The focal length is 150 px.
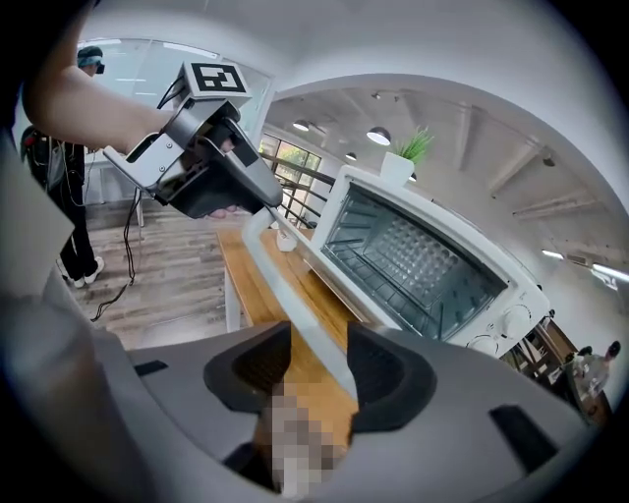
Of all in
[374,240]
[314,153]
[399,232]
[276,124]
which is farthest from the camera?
[314,153]

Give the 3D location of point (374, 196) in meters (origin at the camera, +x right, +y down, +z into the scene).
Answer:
(0.111, -0.103, 0.277)

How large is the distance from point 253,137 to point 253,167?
2.950 m

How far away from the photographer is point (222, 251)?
0.332 metres

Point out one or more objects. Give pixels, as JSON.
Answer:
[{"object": "bar", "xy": [296, 296]}]

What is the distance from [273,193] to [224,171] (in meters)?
0.061

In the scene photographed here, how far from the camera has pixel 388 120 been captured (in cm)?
311.5

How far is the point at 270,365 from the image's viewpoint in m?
0.069

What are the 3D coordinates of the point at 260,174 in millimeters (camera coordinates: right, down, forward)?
(-60, -76, 138)

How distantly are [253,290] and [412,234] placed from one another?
0.460 meters

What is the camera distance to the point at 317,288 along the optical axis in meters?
0.354

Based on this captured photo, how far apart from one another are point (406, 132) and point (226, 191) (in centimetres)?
522.6

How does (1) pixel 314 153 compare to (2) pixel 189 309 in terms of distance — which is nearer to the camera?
(2) pixel 189 309

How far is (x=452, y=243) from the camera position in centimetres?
18.5

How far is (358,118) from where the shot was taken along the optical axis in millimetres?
3491

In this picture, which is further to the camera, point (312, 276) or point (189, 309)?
point (189, 309)

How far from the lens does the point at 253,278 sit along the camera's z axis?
0.303m

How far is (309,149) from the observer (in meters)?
5.116
